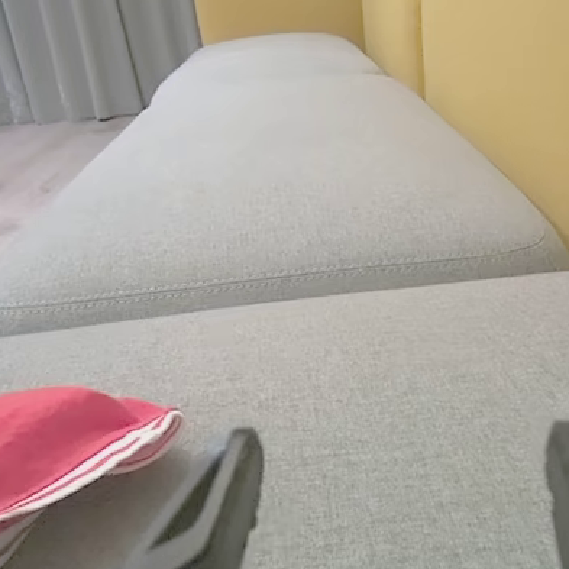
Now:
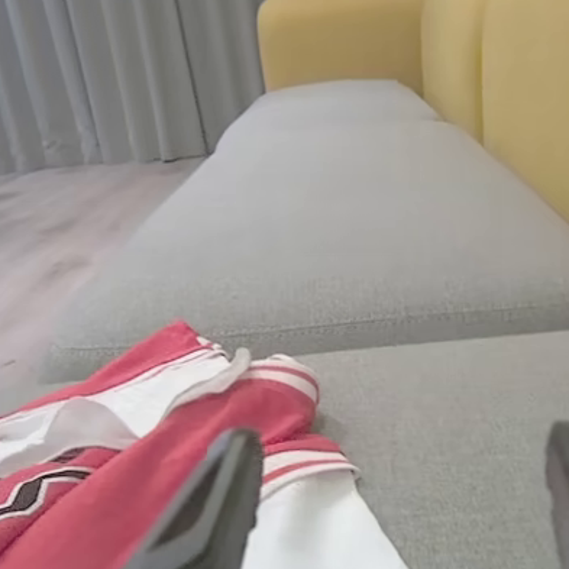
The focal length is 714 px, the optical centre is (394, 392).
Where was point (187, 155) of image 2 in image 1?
[123, 113]
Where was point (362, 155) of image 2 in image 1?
[299, 109]
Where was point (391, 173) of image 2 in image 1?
[328, 126]
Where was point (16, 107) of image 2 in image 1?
out of view
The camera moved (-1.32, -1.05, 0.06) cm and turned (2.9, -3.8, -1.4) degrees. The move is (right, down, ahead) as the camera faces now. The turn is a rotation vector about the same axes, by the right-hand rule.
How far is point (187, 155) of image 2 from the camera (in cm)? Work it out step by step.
Match in image 1: (123, 113)
Lens distortion: small
Corrected for the turn = (123, 113) rotated by (-2.9, 3.8, 1.4) degrees = (186, 154)
Disparity in x = 186 - 187 = -1 px, too small to triangulate
Estimated depth: about 353.9 cm
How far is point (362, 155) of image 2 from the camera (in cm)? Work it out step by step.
Match in image 1: (299, 109)
Lens distortion: small
Corrected for the turn = (299, 109) rotated by (-2.9, 3.8, 1.4) degrees = (354, 150)
Disparity in x = 354 - 362 = -8 px, too small to triangulate
Estimated depth: about 113.5 cm
